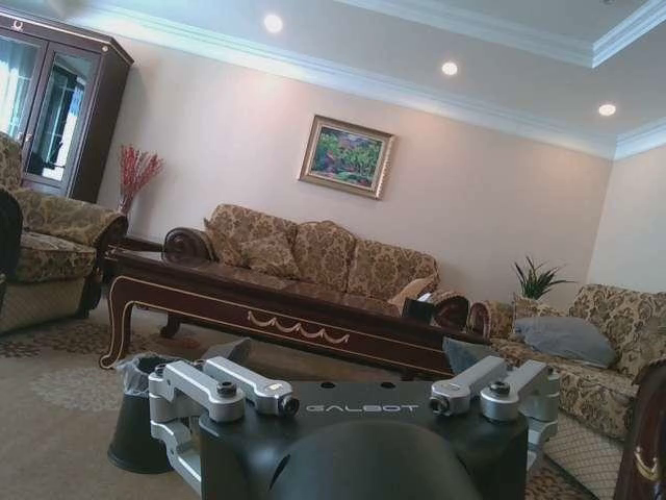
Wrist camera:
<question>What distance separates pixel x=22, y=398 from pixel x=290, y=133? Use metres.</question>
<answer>3.057 metres</answer>
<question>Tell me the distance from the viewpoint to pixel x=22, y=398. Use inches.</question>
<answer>52.6 inches</answer>
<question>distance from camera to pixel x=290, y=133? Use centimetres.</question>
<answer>385.4 centimetres</answer>
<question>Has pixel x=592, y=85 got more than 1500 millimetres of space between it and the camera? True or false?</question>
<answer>True</answer>
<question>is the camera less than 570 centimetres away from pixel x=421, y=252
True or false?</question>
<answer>True</answer>
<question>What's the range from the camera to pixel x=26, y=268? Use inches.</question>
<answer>69.0 inches</answer>
